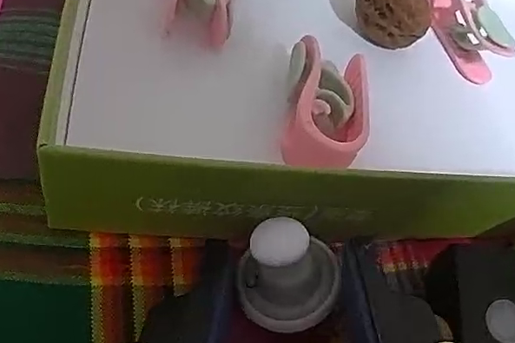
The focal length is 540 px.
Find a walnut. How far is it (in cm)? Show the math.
Location: (390, 0)
Edges: (355, 8), (430, 8)
Size in the image = 430 - 355 = 75 px
Actual size ~ 2.8 cm
Depth = focal length * actual size / size in the image = 540 * 2.8 / 75 = 20.2 cm
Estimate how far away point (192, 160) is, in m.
0.107
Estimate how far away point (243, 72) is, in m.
0.177
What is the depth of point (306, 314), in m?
0.116
